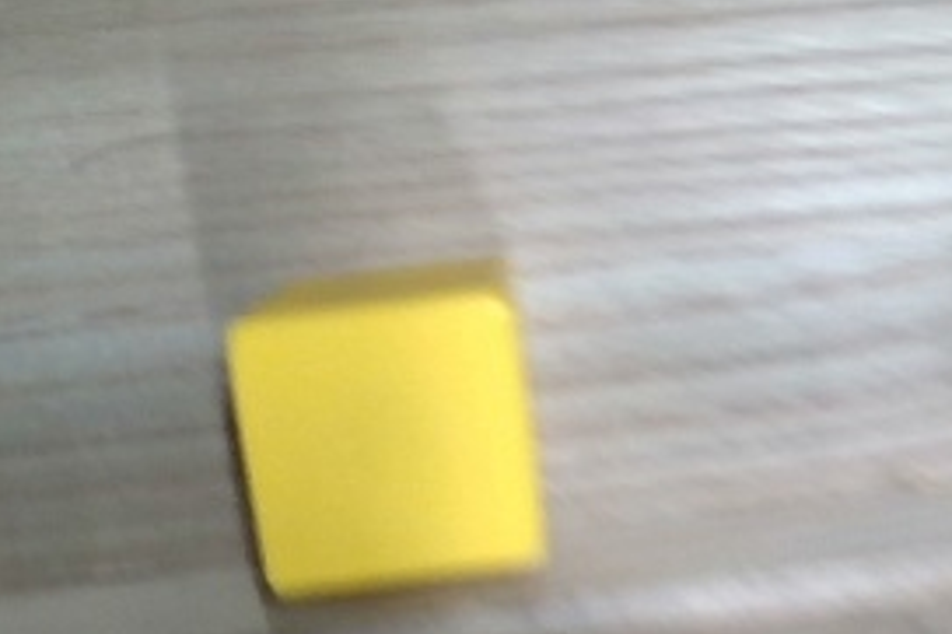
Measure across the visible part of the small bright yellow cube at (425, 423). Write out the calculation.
Real span ≈ 5.0 cm
Opposite edges: (242, 449), (530, 409)
Span in the image = √((530 - 242)² + (449 - 409)²) = 291 px
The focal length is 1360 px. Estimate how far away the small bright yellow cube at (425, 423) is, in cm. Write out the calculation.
Depth = focal length × real span / span in the image = 1360 × 5.0 / 291 = 23.4 cm
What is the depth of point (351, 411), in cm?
23.3
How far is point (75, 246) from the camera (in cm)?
27.0
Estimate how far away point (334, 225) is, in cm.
27.3
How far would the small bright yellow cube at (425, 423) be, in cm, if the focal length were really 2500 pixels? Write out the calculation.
Depth = focal length × real span / span in the image = 2500 × 5.0 / 291 = 43.0 cm
